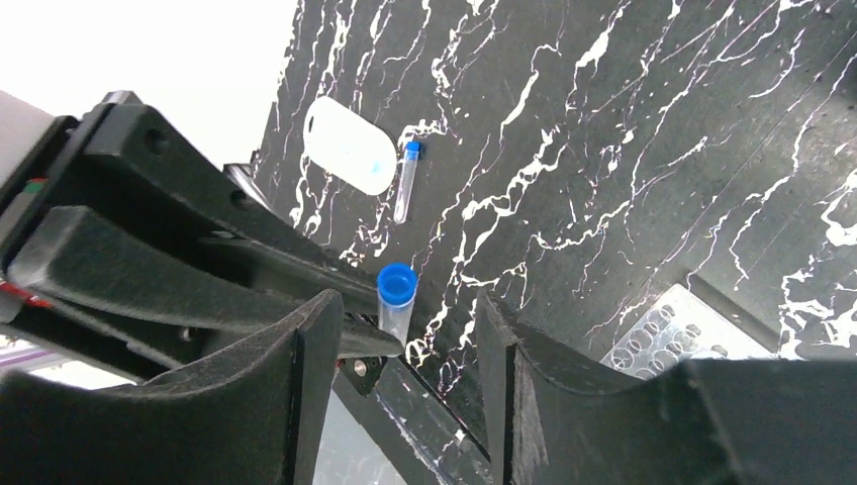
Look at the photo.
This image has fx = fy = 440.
Depth to the blue cap at x=397, y=277, please.
(A) 28 cm (B) 14 cm
Answer: B
